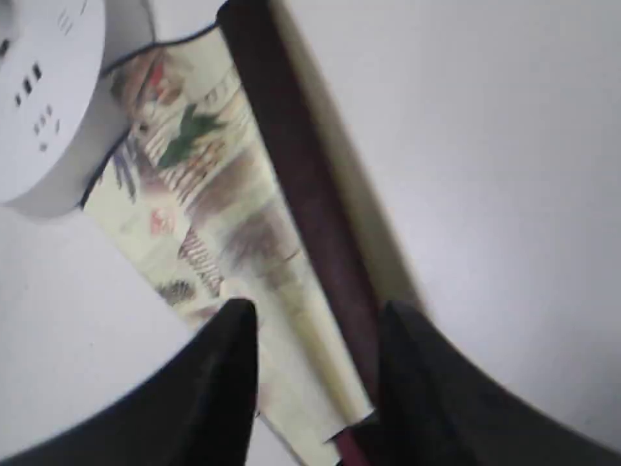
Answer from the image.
Input: In three-dimensional space, how far apart are the fan at (x=209, y=188) and point (x=77, y=101)? [cm] Digits only.
Output: 8.9
Input: Which one's nearer, point (x=107, y=320) or the fan at (x=209, y=188)?
Output: fan at (x=209, y=188)
Input: Which one is more in the foreground, point (x=77, y=101) or point (x=277, y=338)?
Output: point (x=277, y=338)
Input: Tell me the distance between the camera and point (x=9, y=421). [cm] Digits only.
Output: 32.6
Input: Figure out whether point (x=28, y=59) or point (x=598, y=214) is nearer the camera.
Output: point (x=598, y=214)
Input: Distance of point (x=127, y=180) from the lens? [cm] Digits only.
Output: 29.5
